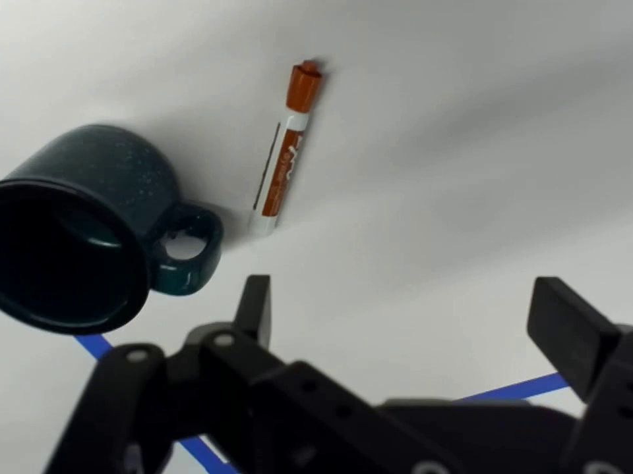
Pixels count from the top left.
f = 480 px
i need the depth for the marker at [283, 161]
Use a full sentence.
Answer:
In this image, the depth of the marker at [283, 161] is roughly 32.0 centimetres.
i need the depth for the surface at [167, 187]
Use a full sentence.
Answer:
In this image, the depth of the surface at [167, 187] is roughly 31.3 centimetres.
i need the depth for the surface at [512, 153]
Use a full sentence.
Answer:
In this image, the depth of the surface at [512, 153] is roughly 32.6 centimetres.
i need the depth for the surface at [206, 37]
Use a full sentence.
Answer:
In this image, the depth of the surface at [206, 37] is roughly 28.4 centimetres.
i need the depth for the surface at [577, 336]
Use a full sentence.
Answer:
In this image, the depth of the surface at [577, 336] is roughly 13.3 centimetres.
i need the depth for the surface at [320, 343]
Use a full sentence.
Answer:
In this image, the depth of the surface at [320, 343] is roughly 42.2 centimetres.
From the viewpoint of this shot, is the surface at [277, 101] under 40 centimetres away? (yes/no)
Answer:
yes
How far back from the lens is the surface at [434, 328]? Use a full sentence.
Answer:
The camera is separated from the surface at [434, 328] by 41.1 centimetres.
